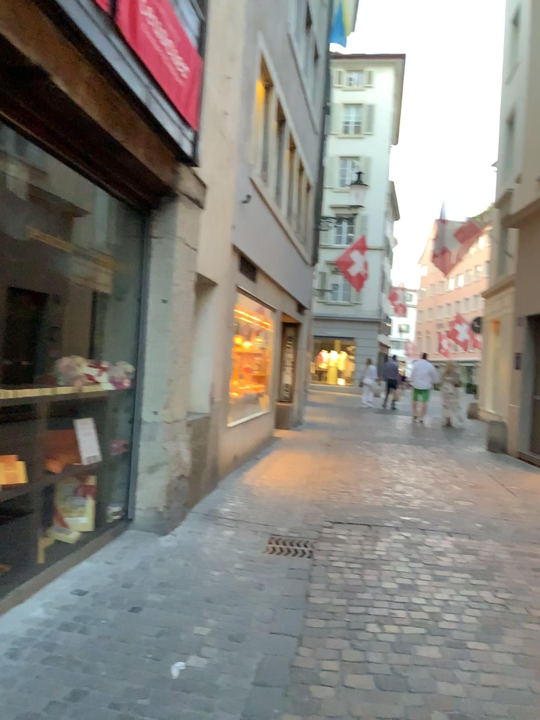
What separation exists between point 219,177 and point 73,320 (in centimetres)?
166

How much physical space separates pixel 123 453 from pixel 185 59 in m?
2.75

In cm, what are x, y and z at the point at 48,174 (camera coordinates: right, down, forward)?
(-144, -116, 391)

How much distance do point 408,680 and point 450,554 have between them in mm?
2007

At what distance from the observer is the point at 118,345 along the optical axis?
461 centimetres

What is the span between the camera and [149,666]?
2641 mm

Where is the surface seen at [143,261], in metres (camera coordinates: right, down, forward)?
(-0.96, -0.69, 4.60)

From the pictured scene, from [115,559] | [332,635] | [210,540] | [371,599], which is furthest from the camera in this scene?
[210,540]

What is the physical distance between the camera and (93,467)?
164 inches

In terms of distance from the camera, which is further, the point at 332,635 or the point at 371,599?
the point at 371,599

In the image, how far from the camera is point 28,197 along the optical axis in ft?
12.8

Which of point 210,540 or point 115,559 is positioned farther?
point 210,540

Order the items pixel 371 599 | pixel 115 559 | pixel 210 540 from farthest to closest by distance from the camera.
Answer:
1. pixel 210 540
2. pixel 115 559
3. pixel 371 599

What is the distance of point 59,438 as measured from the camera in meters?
4.05

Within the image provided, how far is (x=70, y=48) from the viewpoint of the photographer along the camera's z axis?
9.47ft

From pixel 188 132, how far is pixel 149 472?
2488 mm

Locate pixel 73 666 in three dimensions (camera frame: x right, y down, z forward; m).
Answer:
(-0.83, 1.34, 2.56)

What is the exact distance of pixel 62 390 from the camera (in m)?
3.92

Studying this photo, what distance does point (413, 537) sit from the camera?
4.93 metres

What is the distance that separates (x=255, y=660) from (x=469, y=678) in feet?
3.15

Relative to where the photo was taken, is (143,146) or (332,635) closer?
(332,635)

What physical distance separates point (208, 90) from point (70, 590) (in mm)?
3590

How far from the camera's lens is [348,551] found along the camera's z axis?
4512mm
